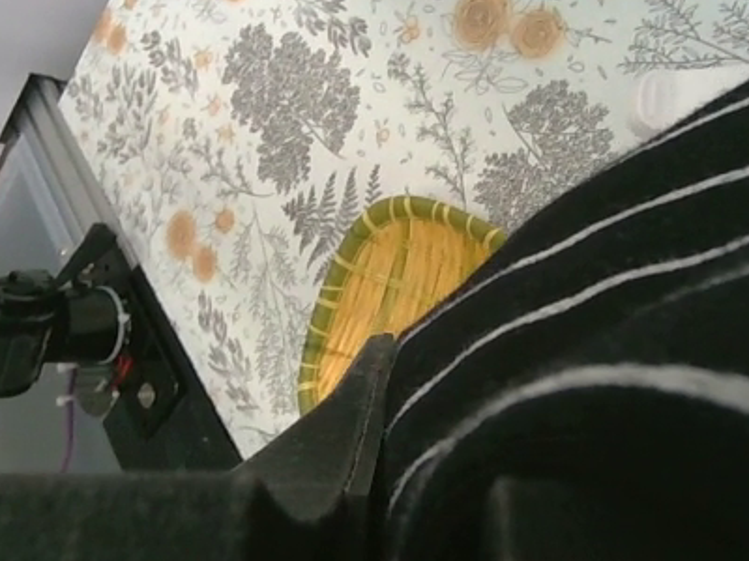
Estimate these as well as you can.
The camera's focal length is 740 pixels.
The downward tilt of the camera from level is 49 degrees.
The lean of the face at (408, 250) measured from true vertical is 62 degrees.
